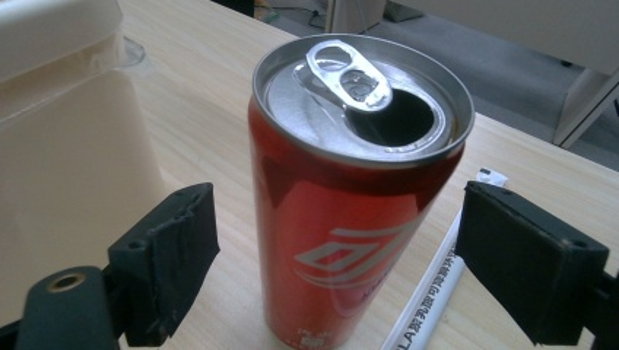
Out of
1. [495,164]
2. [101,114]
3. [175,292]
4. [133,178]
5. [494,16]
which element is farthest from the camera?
[494,16]

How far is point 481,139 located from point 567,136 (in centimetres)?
135.4

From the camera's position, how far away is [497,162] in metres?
0.286

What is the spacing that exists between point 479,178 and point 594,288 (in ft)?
0.732

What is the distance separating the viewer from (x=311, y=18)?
193.2cm

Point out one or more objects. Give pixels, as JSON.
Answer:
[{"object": "can", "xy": [351, 197]}]

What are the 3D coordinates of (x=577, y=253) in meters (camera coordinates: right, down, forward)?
(0.053, 0.015, 0.061)

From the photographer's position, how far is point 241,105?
1.004 feet

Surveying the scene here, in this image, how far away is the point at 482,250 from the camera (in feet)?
0.280

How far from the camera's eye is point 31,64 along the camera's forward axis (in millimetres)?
96

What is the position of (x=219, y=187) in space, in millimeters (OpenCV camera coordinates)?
(-66, 8, 238)

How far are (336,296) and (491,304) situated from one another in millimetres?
138

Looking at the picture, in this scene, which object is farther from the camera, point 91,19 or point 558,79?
point 558,79

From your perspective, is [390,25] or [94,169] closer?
[94,169]

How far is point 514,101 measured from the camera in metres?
1.558

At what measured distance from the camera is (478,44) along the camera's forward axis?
1946 mm

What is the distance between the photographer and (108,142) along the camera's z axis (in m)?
0.136

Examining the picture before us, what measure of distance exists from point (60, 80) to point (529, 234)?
5.72 inches
